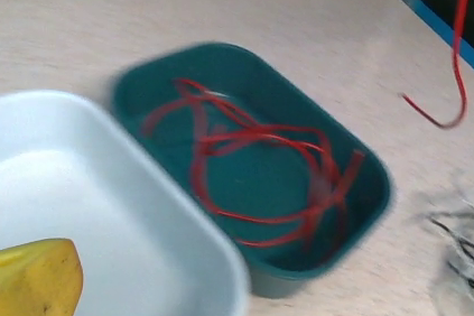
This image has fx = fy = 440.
Along the approach direction, how far must the gripper still advance to reach the white tray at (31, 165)?
a: 14in
b: 6in
c: 9in
c
How far into the scene is the teal bin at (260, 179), counting from the camera?
a: 2in
b: 8in
c: 4in
d: 16in
d
how much left or right till im lined up with the white tray
a: 9in right
b: 9in left
b
